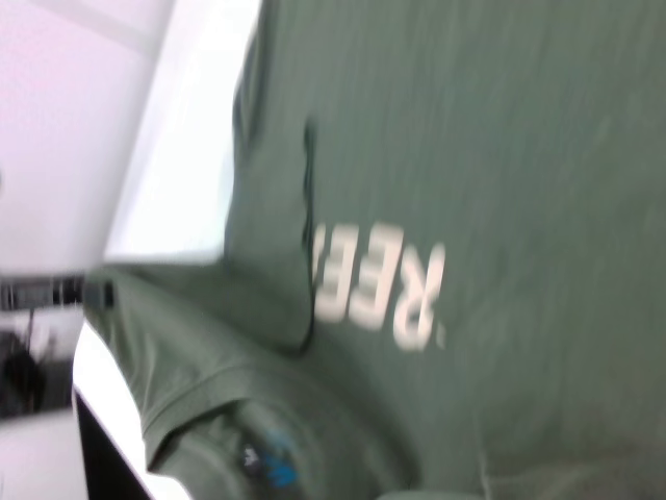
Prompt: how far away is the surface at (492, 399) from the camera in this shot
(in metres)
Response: I'd say 0.298 metres.

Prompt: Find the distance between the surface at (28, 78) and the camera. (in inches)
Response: I'd estimate 32.0 inches.

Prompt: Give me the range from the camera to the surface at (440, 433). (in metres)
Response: 0.317 metres.

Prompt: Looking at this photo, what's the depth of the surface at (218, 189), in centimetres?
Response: 61.5 centimetres or so.

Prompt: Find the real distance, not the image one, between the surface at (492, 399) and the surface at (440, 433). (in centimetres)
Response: approx 3.6 centimetres

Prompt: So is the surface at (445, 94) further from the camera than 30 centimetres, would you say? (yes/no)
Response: Yes.

